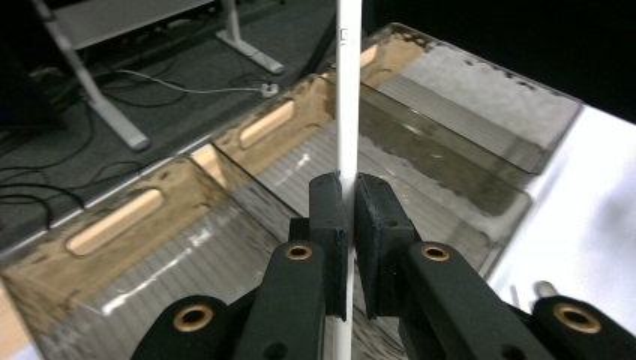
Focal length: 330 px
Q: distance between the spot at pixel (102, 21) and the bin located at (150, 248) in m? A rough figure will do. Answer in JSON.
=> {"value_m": 1.44}
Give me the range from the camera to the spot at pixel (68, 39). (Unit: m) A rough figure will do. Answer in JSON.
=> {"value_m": 1.23}
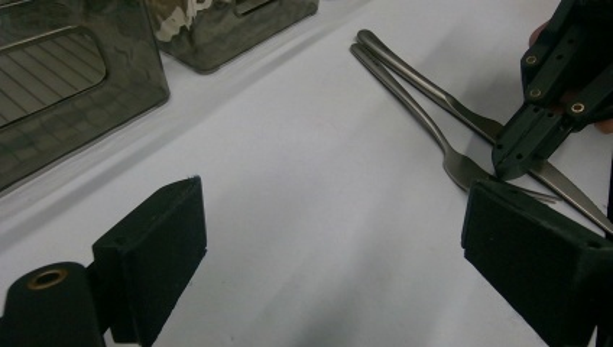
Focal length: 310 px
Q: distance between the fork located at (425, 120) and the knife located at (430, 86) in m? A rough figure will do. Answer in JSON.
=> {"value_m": 0.04}
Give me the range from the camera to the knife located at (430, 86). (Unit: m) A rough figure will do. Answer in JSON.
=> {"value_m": 0.24}
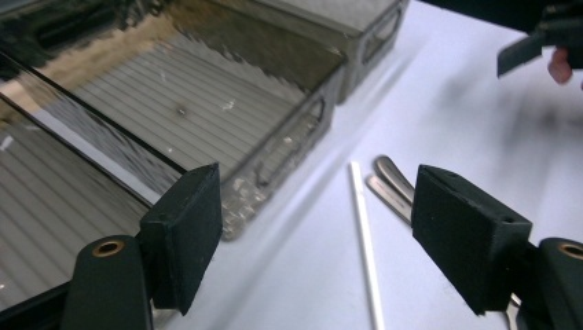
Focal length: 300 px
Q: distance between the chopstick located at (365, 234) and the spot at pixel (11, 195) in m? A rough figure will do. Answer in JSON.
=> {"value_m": 0.27}
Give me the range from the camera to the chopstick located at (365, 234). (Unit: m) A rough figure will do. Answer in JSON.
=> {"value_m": 0.23}
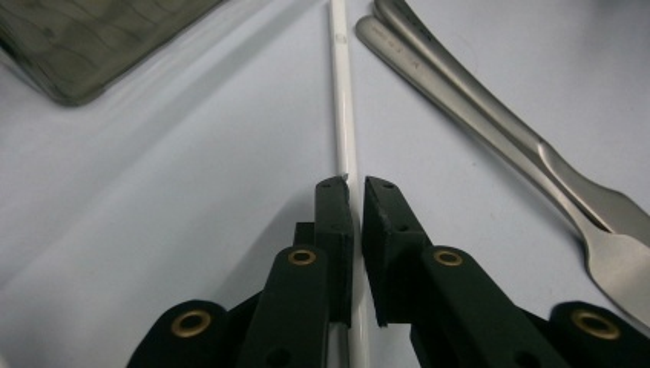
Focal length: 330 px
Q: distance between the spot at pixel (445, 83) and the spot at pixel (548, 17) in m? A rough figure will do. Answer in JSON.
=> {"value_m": 0.09}
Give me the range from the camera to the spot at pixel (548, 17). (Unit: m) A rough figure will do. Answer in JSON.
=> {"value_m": 0.18}
